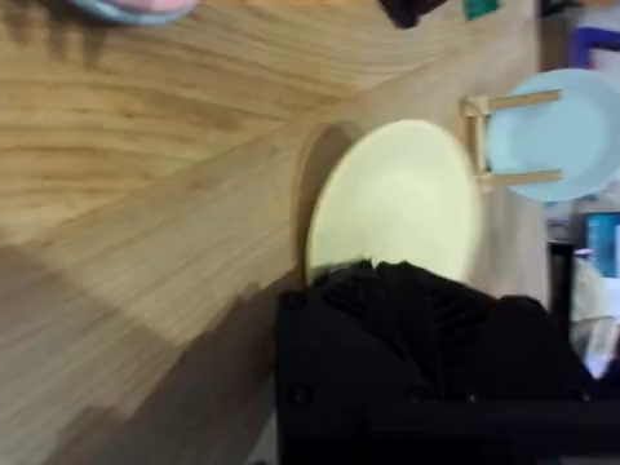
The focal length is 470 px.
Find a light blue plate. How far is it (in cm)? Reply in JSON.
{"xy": [568, 134], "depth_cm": 41.0}
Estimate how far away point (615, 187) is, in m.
2.141
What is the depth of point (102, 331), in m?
0.114
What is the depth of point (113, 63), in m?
0.119
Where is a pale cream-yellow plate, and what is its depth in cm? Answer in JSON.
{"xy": [399, 202], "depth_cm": 21.1}
